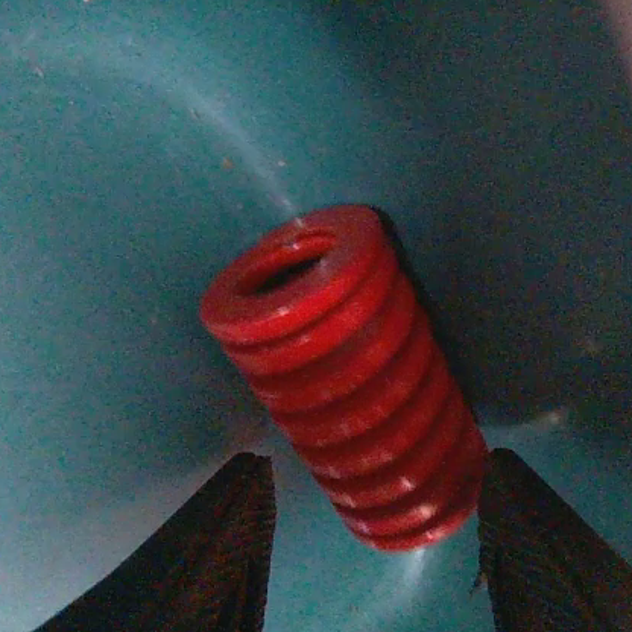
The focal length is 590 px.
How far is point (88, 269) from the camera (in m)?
0.087
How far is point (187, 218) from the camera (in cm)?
9.2
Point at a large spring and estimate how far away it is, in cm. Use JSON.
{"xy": [315, 315], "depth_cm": 7.9}
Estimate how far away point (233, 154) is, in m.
0.093
